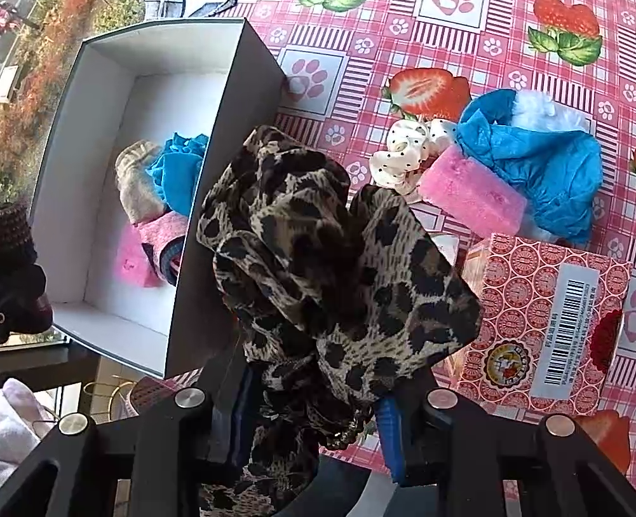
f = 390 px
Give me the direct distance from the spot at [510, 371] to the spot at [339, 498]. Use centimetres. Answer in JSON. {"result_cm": 49.5}
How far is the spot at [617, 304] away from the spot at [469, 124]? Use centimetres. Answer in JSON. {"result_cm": 17.0}
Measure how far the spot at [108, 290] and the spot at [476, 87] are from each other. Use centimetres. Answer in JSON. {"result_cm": 42.9}
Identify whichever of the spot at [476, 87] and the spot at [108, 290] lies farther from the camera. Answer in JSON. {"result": "spot at [108, 290]"}
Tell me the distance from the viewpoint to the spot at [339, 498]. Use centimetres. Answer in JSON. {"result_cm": 52.9}
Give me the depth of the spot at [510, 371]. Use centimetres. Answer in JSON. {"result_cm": 15.7}
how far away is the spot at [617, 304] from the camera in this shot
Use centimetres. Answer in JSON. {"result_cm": 14.5}
